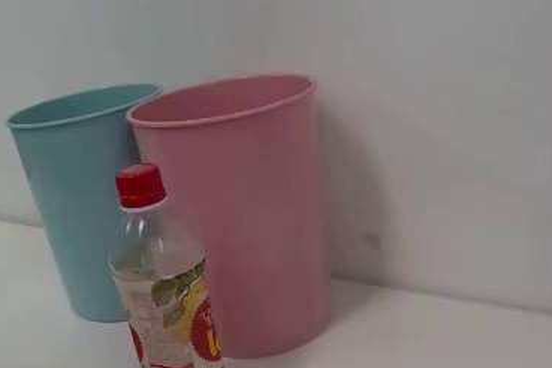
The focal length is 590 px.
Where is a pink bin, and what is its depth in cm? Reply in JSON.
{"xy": [249, 172], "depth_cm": 45.5}
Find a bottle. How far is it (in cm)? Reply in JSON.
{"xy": [159, 276], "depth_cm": 39.5}
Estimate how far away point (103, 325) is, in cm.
62.7
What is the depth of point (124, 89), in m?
0.666
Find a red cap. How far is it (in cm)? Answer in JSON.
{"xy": [136, 186], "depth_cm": 38.6}
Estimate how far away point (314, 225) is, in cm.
50.8
